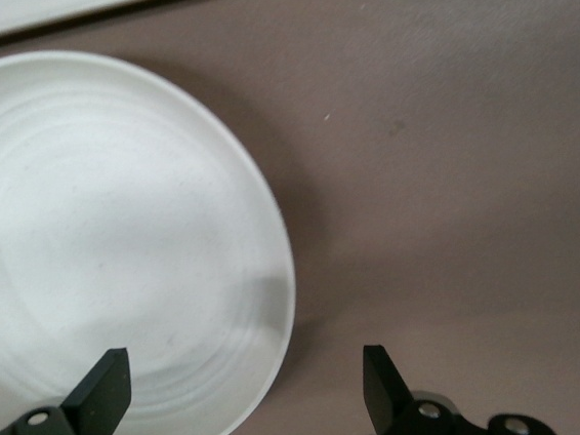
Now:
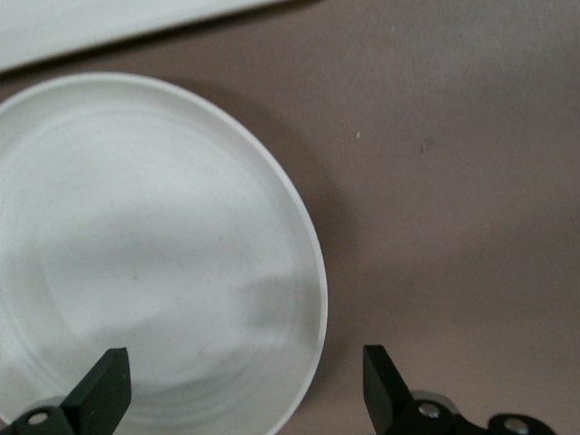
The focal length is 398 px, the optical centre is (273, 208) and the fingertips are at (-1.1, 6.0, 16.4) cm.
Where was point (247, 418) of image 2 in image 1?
[218, 404]
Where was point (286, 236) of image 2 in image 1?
[253, 222]
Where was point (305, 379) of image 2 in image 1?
[274, 365]
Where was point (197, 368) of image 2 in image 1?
[166, 356]
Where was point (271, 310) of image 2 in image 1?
[239, 297]
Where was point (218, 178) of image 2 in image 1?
[183, 162]
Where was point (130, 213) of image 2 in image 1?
[94, 199]
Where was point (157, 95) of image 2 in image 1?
[115, 76]
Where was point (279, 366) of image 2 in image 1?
[248, 353]
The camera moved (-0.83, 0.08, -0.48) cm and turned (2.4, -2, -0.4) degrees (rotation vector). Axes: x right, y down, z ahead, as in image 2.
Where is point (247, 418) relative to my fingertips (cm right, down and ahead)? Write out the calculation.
Same point in image 1: (218, 404)
Lens distortion: small
Without the rotation = (218, 404) rotated by (-2.4, 2, 0.4) degrees = (230, 424)
Shift in x = 230 - 247 = -17 px
Pixels from centre = 230 - 273 = -43 px
Depth = (focal length * move right - pixels from centre * move ahead) / shift = (398 * (-0.83) - (-43) * (-0.48)) / (-17) = (-330.34 - 20.64) / (-17) = -350.98 / (-17) = 20.6 cm
Right of the camera = (x - centre x) * depth / focal length = (247 - 273) * 20.6 / 398 = -1.3 cm
Down from the camera = (y - centre y) * depth / focal length = (418 - 208) * 20.6 / 398 = 10.9 cm
From the fingertips = (right, down, depth) - fingertips = (-1.3, 10.9, 20.6) - (-1.1, 6.0, 16.4) = (-0.2, 4.9, 4.2) cm
Between the fingers? no
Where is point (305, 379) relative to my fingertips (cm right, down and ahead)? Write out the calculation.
Same point in image 1: (274, 365)
Lens distortion: small
Without the rotation = (274, 365) rotated by (-2.4, 2, 0.4) degrees = (287, 385)
Shift in x = 287 - 305 = -18 px
Pixels from centre = 287 - 273 = 14 px
Depth = (focal length * move right - pixels from centre * move ahead) / shift = (398 * (-0.83) - 14 * (-0.48)) / (-18) = (-330.34 - (-6.72)) / (-18) = -323.62 / (-18) = 18.0 cm
Right of the camera = (x - centre x) * depth / focal length = (305 - 273) * 18.0 / 398 = 1.4 cm
Down from the camera = (y - centre y) * depth / focal length = (379 - 208) * 18.0 / 398 = 7.7 cm
From the fingertips = (right, down, depth) - fingertips = (1.4, 7.7, 18.0) - (-1.1, 6.0, 16.4) = (2.5, 1.7, 1.6) cm
Between the fingers? no
